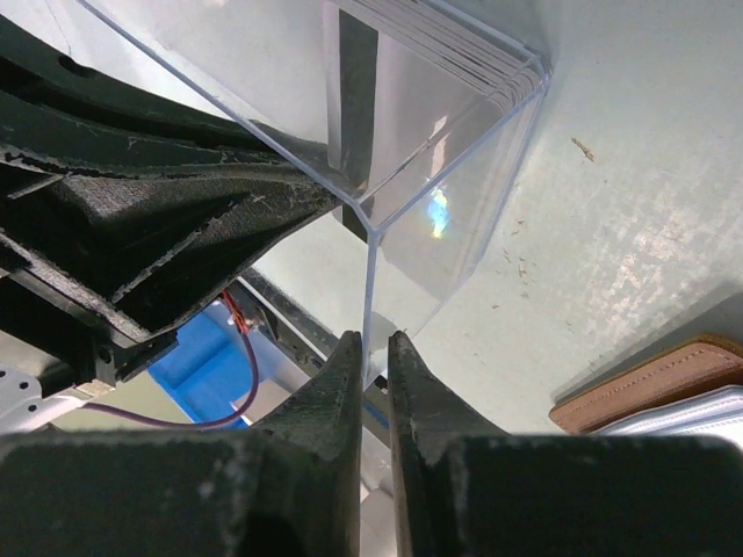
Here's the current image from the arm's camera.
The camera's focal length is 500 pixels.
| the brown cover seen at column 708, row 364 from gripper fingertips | 89 millimetres |
